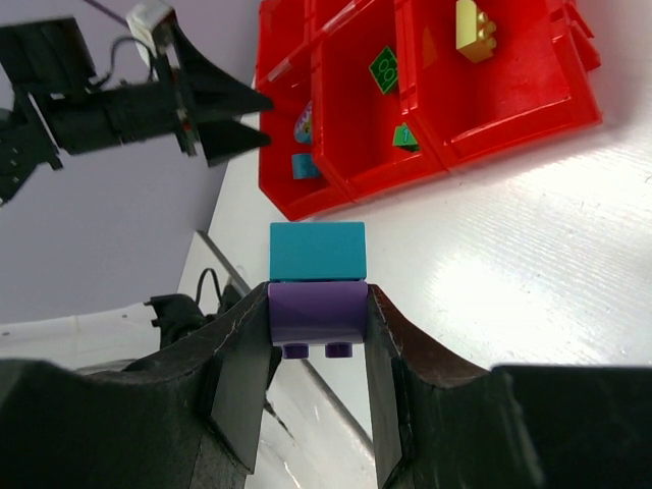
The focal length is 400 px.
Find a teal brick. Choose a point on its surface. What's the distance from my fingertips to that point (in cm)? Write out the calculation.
Where the fingertips would meet: at (319, 292), depth ≈ 14.9 cm
Teal brick: at (318, 252), depth ≈ 13.4 cm
Forward = object depth − fingertip depth = 13.4 − 14.9 = -1.5 cm
Right of the fingertips ≈ 0.0 cm
Down from the fingertips ≈ -1.5 cm
Distance = √(forward² + right² + down²) = √((-1.5)² + 0.0² + (-1.5)²) = 2.1 cm
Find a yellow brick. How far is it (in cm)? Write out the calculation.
Location: (474, 29)
Edges: (455, 31), (494, 31)
Apparent span = 494 − 455 = 39 px
Real span ≈ 3.3 cm
Depth = focal length × real span / apparent span = 400 × 3.3 / 39 = 33.8 cm
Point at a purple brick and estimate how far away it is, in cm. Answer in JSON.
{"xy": [316, 311], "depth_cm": 13.0}
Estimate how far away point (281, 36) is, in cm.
55.0
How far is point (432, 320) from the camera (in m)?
0.383
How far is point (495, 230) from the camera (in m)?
0.343
